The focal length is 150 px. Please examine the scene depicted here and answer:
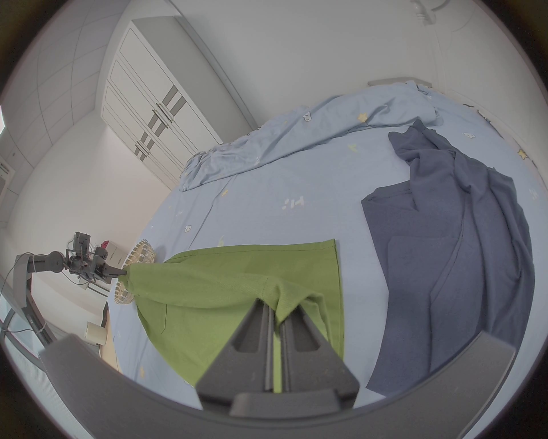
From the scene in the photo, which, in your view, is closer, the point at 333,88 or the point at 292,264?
the point at 292,264

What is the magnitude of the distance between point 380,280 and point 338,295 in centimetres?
5.8

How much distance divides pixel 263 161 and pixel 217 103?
3.581 feet

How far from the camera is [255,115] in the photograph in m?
1.341

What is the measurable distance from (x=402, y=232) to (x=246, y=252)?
0.270 meters

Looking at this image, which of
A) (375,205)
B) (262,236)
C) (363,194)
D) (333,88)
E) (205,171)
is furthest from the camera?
(333,88)

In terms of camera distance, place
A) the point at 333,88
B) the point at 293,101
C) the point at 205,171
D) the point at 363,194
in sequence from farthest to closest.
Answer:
the point at 293,101
the point at 333,88
the point at 205,171
the point at 363,194

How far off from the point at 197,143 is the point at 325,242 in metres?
1.479

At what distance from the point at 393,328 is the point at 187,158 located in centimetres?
185.6

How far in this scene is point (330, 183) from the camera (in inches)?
12.04

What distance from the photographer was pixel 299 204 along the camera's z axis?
1.015ft

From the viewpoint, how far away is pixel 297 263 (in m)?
0.226

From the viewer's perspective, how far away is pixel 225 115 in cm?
114.4

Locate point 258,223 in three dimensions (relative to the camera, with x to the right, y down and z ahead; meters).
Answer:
(-0.035, 0.008, 0.334)

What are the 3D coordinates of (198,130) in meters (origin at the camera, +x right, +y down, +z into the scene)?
(-0.651, -0.779, 1.080)

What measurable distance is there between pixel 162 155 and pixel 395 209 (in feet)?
7.006

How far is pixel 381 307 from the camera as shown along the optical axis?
13.8 centimetres

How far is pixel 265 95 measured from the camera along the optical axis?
1145 millimetres

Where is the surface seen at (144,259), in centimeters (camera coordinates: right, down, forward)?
(-45.1, 13.8, 40.6)

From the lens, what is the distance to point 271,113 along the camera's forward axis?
1292 mm

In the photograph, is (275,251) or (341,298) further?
(275,251)

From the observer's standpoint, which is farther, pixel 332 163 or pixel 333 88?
pixel 333 88

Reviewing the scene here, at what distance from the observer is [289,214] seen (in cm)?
30.6
